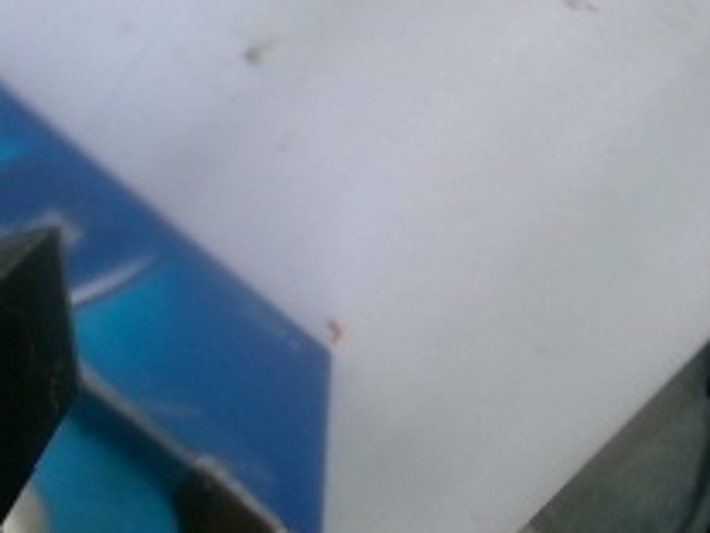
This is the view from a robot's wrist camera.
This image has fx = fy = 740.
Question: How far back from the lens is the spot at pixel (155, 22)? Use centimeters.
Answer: 32.0 centimeters

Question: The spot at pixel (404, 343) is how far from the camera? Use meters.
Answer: 0.361 meters

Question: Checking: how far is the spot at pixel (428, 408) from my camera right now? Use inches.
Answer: 14.6 inches

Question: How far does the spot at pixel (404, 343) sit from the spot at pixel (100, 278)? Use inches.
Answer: 6.5 inches

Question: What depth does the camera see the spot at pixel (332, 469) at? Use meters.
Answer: 0.376 meters

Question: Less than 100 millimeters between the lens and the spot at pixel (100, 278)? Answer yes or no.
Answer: no

